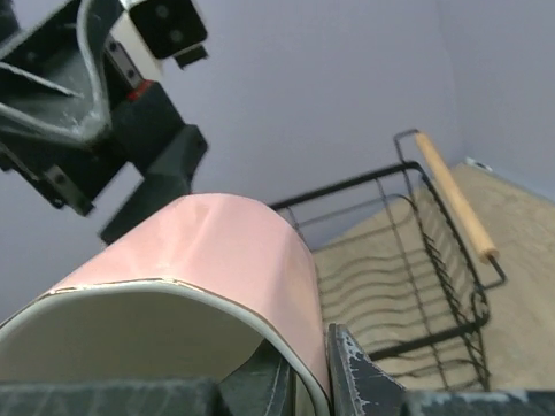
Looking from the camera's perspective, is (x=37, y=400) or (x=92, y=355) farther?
(x=92, y=355)

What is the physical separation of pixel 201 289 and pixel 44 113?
0.171 m

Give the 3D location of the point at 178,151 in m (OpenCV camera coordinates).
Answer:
(-0.065, -0.038, 0.339)

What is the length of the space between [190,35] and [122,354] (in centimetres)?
24.8

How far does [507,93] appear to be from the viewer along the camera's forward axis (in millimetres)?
726

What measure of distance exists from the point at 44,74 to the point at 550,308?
58.1 cm

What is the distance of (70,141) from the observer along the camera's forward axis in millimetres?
227

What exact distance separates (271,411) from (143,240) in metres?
0.066

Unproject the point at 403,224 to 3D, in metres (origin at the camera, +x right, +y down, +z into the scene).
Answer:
(0.212, 0.028, 0.817)

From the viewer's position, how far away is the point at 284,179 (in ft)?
2.671

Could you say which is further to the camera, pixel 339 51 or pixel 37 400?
pixel 339 51

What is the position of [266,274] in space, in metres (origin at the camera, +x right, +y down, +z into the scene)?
(-0.003, 0.016, 0.124)

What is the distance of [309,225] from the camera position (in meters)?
0.829

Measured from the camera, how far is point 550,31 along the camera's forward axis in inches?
23.33

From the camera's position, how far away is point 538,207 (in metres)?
0.724

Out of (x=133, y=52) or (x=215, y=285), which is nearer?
(x=215, y=285)

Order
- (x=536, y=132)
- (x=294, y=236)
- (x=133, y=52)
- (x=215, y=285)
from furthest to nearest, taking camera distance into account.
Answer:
1. (x=536, y=132)
2. (x=133, y=52)
3. (x=294, y=236)
4. (x=215, y=285)

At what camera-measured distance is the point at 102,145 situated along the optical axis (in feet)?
1.051

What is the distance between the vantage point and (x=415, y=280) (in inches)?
27.53

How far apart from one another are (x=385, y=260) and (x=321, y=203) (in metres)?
0.142

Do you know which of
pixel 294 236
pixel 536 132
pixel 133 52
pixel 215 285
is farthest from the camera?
pixel 536 132

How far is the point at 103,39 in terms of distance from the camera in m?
0.266

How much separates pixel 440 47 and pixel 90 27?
68.5 centimetres
